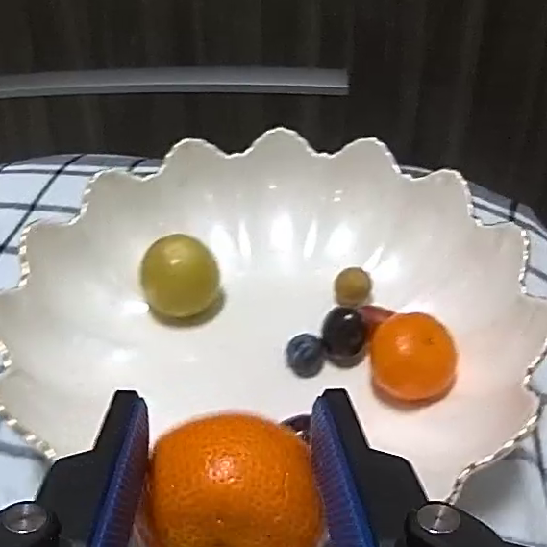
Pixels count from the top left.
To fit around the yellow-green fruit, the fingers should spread 1.8 inches.
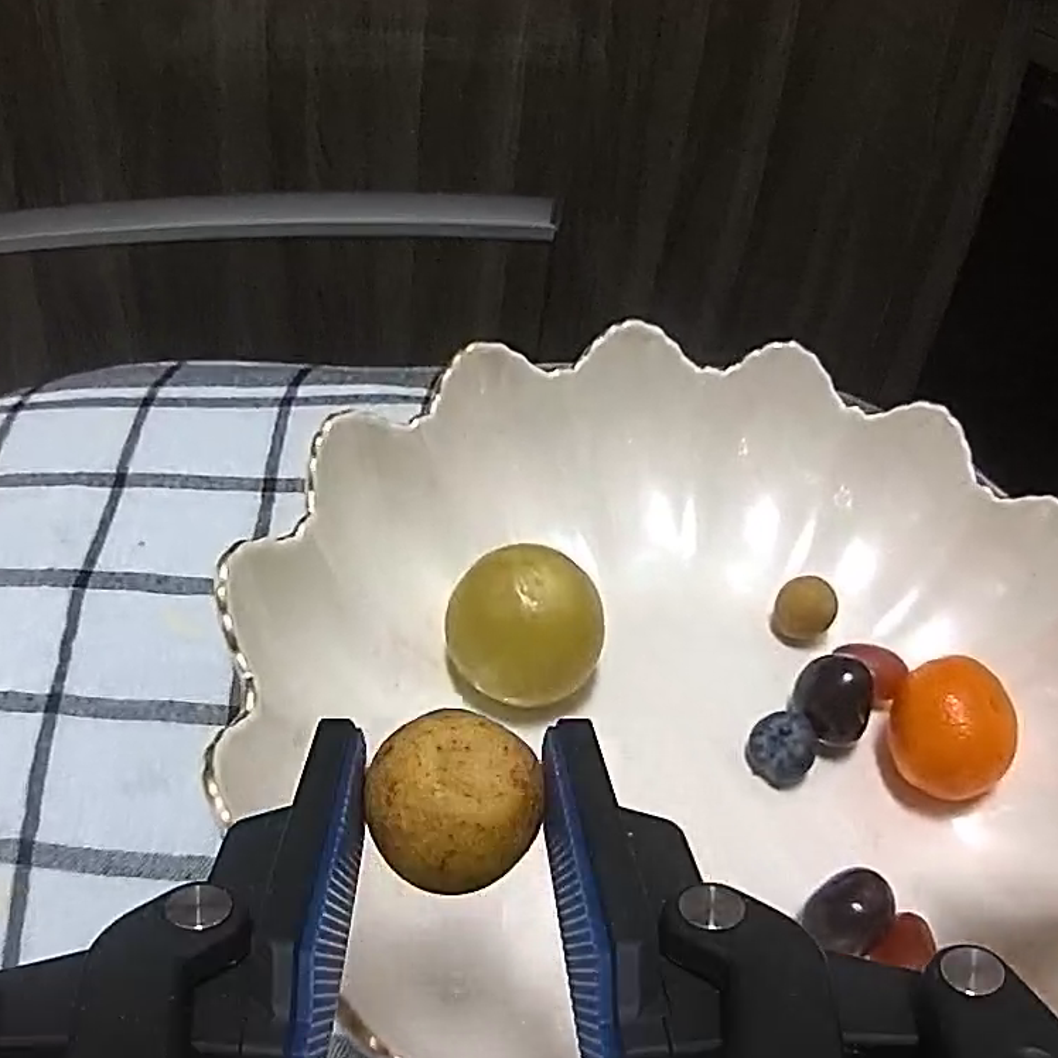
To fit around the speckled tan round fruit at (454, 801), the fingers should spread 0.9 inches.
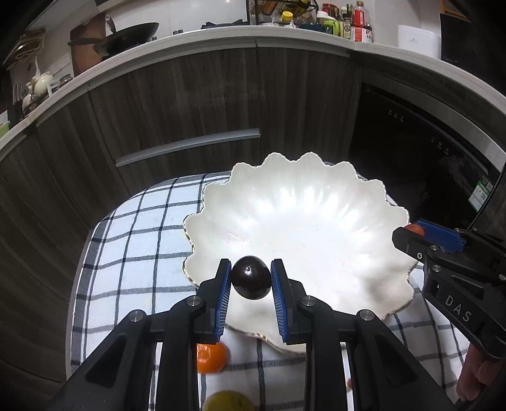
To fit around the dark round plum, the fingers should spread 1.1 inches.
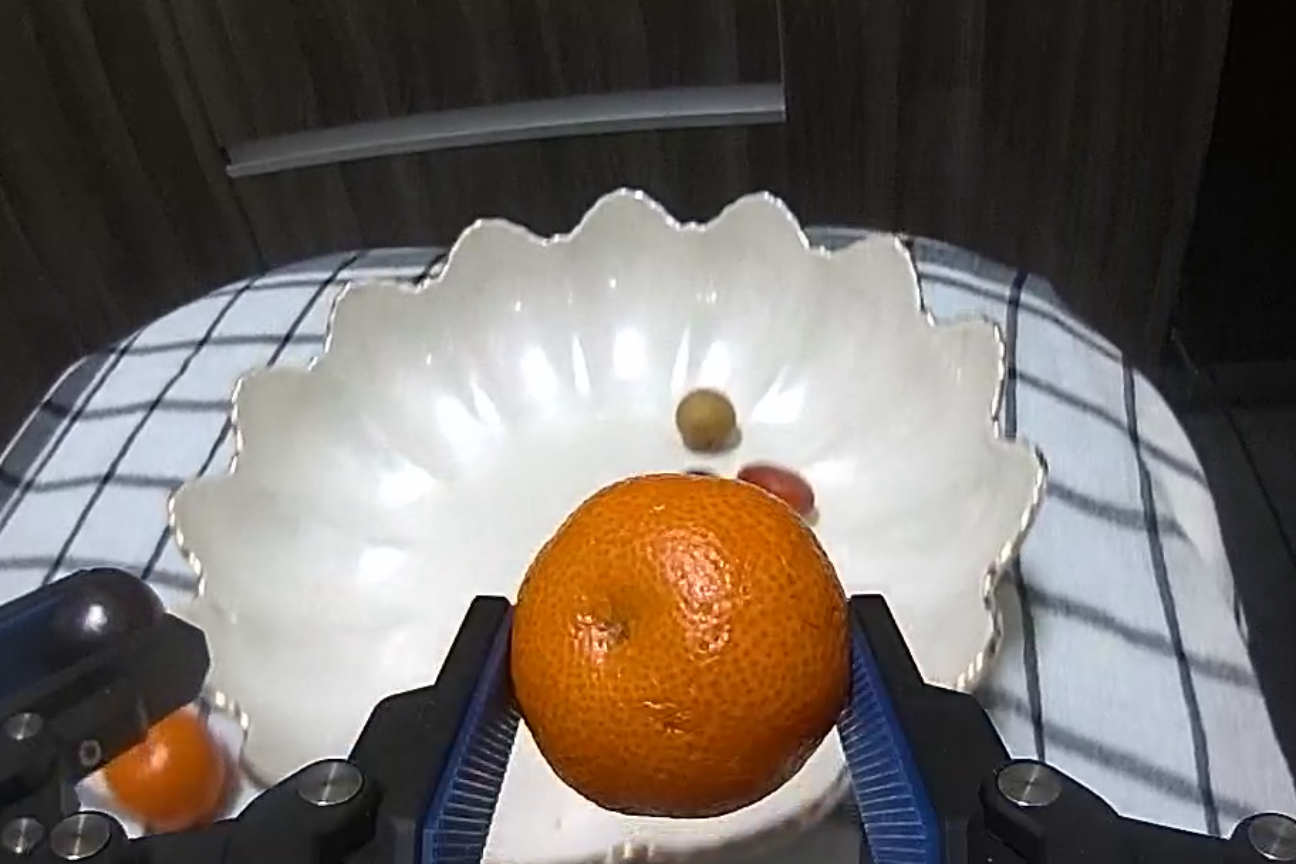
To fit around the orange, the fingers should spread 1.7 inches.
